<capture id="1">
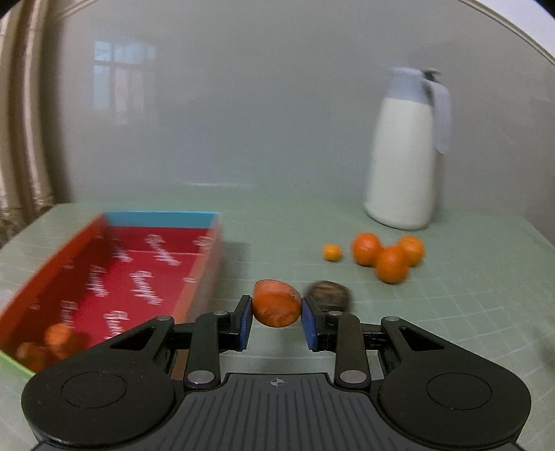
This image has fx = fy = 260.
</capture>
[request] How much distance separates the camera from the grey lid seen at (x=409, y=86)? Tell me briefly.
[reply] Close to 29.6 centimeters.
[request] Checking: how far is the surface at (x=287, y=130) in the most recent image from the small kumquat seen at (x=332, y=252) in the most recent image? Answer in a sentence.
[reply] My estimate is 26.1 centimeters.
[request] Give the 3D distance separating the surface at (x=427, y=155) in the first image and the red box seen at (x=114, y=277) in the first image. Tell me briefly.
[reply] approx 45.1 centimeters
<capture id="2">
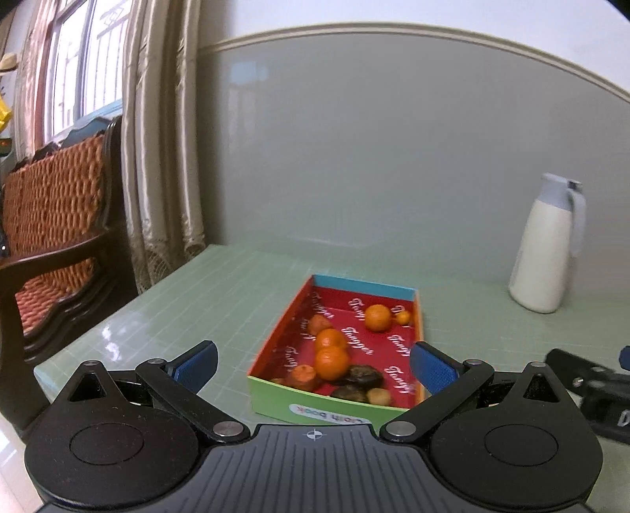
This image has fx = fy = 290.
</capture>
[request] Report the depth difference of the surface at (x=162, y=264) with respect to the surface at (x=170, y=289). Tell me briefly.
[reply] 17.2 centimeters more distance.
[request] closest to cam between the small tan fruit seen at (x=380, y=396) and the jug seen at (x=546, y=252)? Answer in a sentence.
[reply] The nearer one is the small tan fruit.
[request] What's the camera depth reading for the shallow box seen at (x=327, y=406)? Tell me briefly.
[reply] About 24.1 centimeters.
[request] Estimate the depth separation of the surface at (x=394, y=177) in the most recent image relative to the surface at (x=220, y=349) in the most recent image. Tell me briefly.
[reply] Looks like 20.3 centimeters.
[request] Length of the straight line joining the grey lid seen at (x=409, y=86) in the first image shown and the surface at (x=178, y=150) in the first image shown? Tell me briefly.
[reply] Around 42.9 centimeters.
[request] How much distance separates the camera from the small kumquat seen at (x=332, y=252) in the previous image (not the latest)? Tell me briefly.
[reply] Roughly 30.4 centimeters from the viewpoint.
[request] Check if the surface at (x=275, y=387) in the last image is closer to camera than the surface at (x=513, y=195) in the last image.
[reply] yes
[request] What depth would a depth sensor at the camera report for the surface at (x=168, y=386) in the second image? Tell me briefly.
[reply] 7.6 centimeters, roughly.
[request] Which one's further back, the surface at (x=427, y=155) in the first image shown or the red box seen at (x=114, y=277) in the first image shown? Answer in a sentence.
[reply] The more distant is the surface at (x=427, y=155) in the first image shown.
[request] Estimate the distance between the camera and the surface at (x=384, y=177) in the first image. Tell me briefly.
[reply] Around 37.4 centimeters.
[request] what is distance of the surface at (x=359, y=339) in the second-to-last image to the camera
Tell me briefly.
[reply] Somewhere near 8.0 centimeters.
